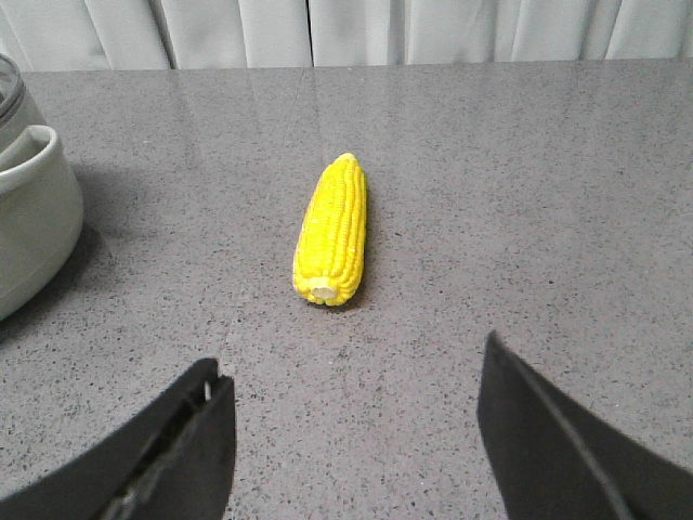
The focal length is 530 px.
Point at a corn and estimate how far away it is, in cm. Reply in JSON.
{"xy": [328, 259], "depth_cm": 37.3}
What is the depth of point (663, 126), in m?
0.57
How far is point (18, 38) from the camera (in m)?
0.73
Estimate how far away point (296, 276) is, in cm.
38.3
